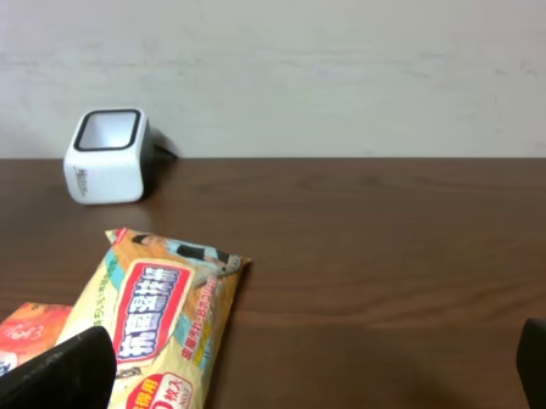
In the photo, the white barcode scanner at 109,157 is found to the left of the gripper.
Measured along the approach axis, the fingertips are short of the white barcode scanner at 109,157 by 37.4 cm.
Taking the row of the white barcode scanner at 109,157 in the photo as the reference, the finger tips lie below it.
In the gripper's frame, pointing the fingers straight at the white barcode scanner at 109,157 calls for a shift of 23.7 cm left and 5.6 cm down.
